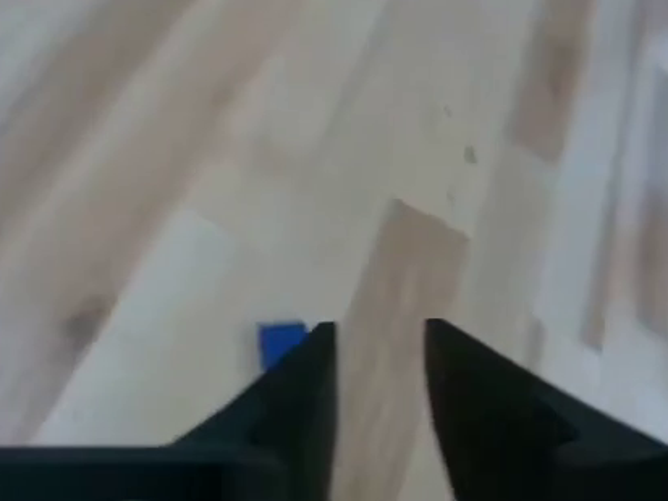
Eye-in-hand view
The depth at the point at (x=202, y=430) is 6.4 centimeters.
The point at (x=596, y=67) has a depth from the camera of 35.9 centimeters.
Between the point at (x=122, y=277) and the point at (x=261, y=97), the more distant from the lens is the point at (x=261, y=97).
Comparing the point at (x=248, y=126) with the point at (x=80, y=235), the nearer to the camera is the point at (x=80, y=235).
The distance separating the point at (x=596, y=67) and the point at (x=202, y=430) is roughly 38.4 centimeters.
The camera sees the point at (x=191, y=186) at a depth of 23.2 centimeters.
Measured point to point, the point at (x=248, y=126) and the point at (x=191, y=186) are 4.3 centimeters apart.
